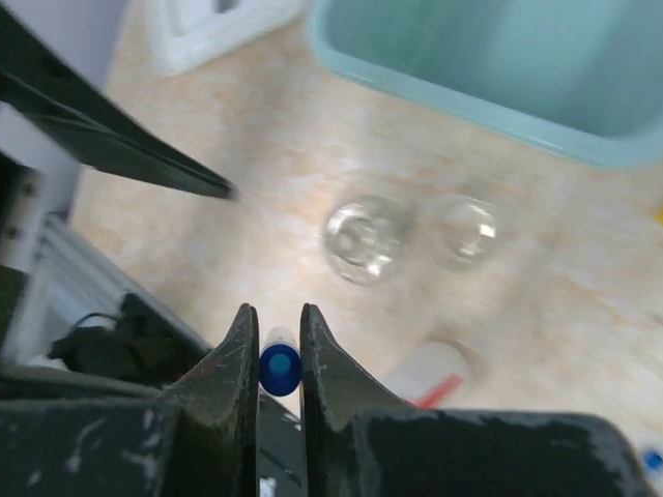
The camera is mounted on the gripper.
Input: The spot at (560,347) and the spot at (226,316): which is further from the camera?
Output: The spot at (226,316).
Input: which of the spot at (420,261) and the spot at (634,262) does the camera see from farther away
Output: The spot at (420,261).
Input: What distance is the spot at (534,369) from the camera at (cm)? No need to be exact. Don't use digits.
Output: Thirty-eight centimetres.
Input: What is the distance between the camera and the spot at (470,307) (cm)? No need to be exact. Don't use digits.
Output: Forty centimetres.
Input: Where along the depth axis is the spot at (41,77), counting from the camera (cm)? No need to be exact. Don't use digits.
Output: Fourteen centimetres.
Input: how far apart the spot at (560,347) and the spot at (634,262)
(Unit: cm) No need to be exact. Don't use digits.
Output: Eight centimetres.
